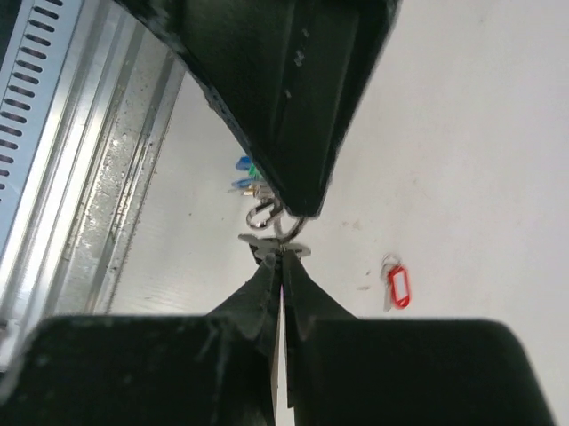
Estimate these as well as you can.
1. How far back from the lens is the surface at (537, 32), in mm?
397 mm.
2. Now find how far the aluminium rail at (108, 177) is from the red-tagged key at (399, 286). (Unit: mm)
306 mm.
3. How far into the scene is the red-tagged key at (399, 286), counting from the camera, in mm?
374 mm.
